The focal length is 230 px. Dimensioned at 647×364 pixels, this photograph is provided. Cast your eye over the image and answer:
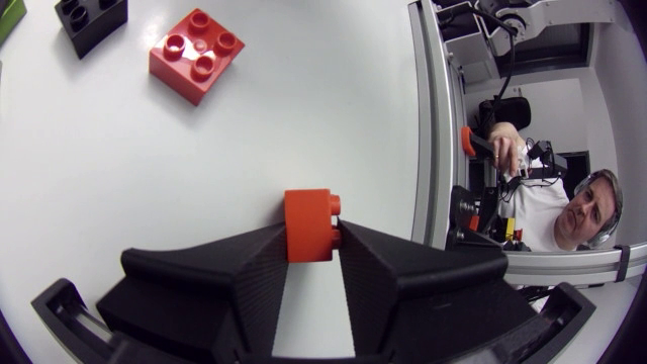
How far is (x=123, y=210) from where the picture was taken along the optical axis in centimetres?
7.1

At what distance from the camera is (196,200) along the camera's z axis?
9.3 cm

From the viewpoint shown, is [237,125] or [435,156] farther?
[435,156]

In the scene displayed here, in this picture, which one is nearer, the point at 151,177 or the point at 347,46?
the point at 151,177

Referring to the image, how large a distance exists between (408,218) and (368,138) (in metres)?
0.097

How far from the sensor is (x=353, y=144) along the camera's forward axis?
160 millimetres

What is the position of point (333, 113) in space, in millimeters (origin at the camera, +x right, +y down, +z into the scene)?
(13, -34, 149)

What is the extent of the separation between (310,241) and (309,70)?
102mm

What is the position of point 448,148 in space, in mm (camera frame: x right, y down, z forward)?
(134, -16, 198)

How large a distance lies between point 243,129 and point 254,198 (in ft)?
0.114

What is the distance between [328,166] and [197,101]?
8.6 centimetres

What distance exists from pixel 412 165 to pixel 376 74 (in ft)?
0.317

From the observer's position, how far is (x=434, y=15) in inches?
9.02

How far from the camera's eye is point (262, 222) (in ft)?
0.373

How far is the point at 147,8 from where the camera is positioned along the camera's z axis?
74 mm

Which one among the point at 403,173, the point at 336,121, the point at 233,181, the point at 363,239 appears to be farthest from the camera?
the point at 403,173

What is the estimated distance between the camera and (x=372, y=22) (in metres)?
0.193

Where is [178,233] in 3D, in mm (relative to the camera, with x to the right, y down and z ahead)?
(-60, 30, 87)

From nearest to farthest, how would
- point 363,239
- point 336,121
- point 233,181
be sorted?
point 363,239 → point 233,181 → point 336,121

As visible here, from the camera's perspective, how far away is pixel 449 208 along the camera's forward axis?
0.609ft

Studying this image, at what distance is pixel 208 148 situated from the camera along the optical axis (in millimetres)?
98

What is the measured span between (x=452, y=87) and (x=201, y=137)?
263mm
